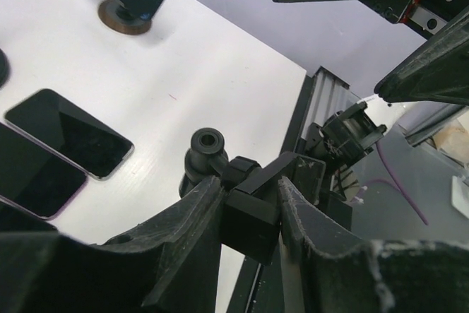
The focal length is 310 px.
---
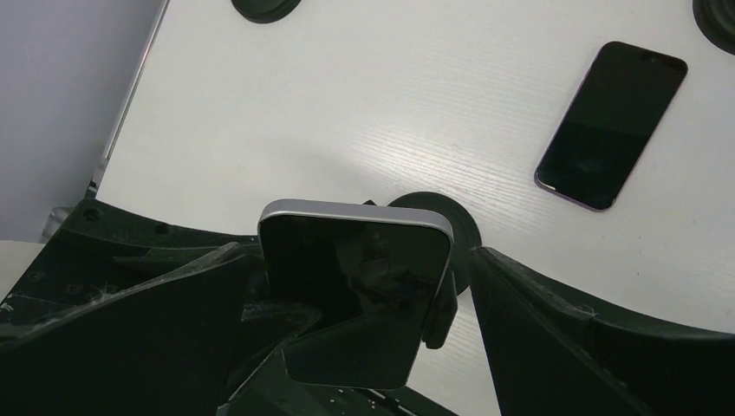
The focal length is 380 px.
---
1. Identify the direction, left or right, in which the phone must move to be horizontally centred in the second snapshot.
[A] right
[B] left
B
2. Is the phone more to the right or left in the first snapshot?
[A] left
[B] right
A
